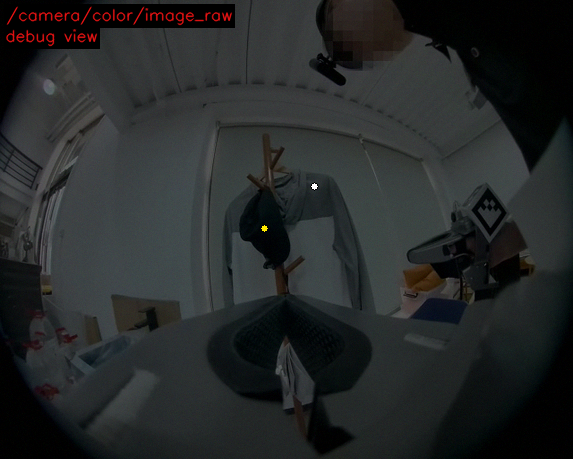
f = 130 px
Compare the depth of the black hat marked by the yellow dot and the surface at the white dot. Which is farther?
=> The surface at the white dot
